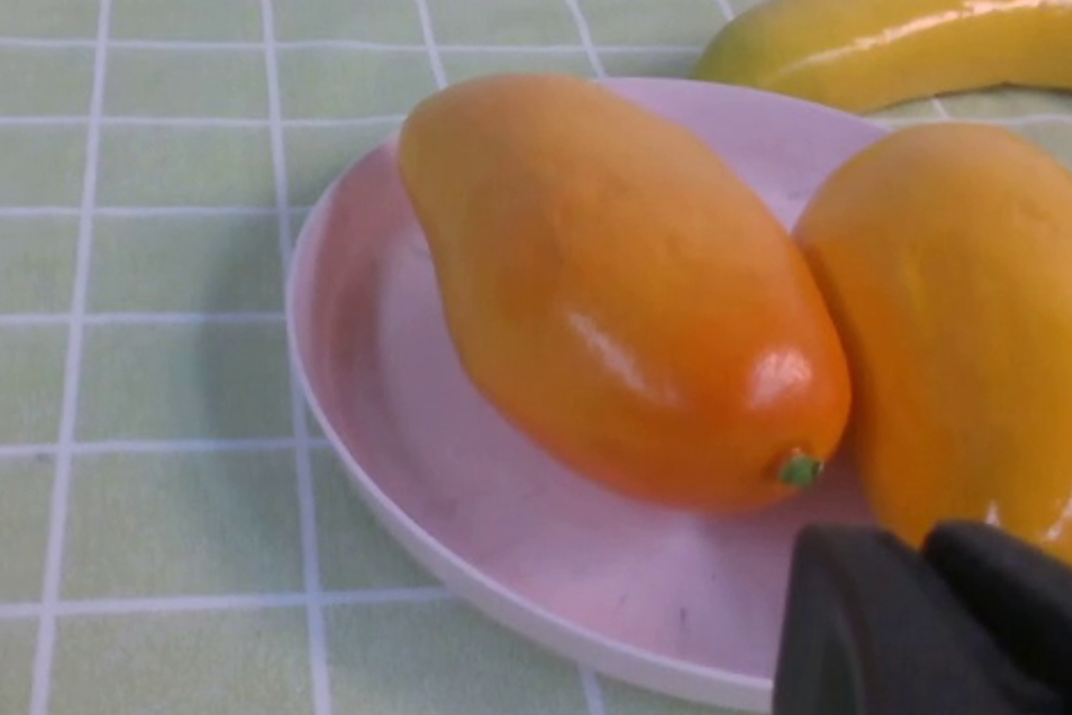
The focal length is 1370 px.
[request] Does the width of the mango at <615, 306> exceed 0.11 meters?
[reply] no
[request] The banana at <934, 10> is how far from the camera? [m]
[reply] about 0.388 meters
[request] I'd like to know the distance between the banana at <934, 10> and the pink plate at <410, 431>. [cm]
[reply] about 20.9 centimeters
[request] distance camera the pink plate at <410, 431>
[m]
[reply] about 0.291 meters
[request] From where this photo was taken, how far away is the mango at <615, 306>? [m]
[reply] about 0.239 meters
